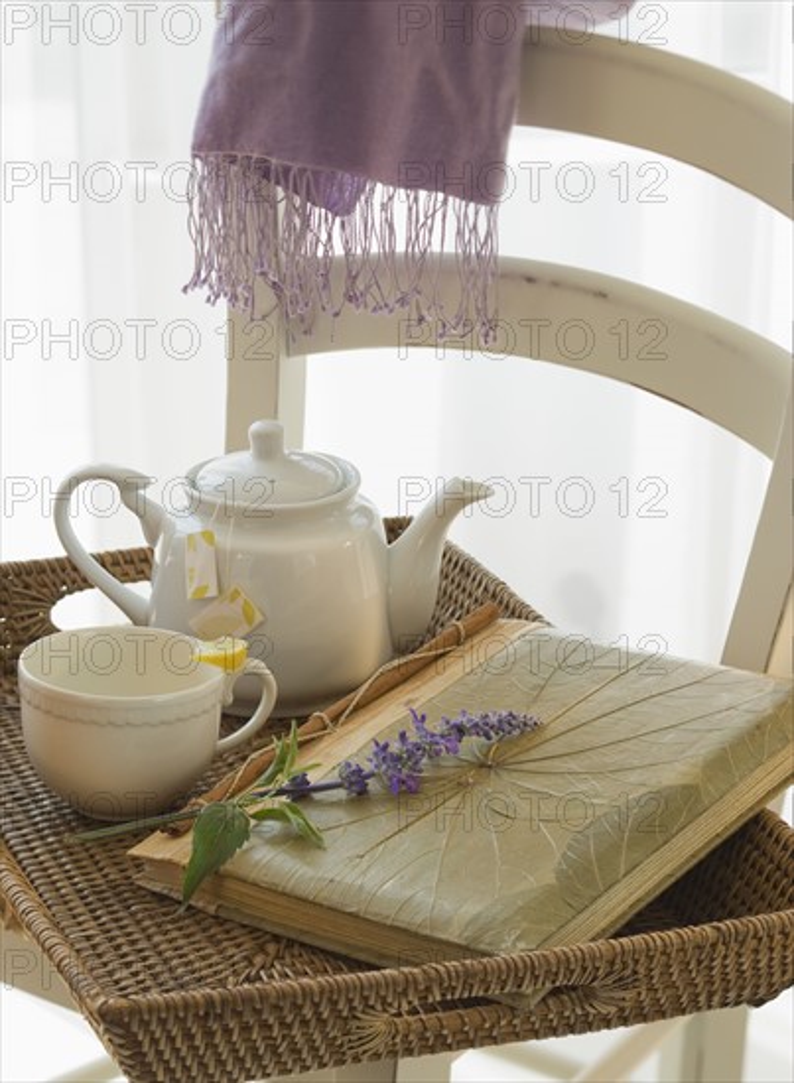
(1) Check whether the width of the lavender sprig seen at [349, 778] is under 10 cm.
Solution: yes
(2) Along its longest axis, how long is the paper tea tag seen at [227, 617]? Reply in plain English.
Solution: About 4 cm, I think.
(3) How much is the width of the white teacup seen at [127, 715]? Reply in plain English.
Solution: 12 cm
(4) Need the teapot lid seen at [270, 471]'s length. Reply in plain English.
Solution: It comes to about 8 cm.
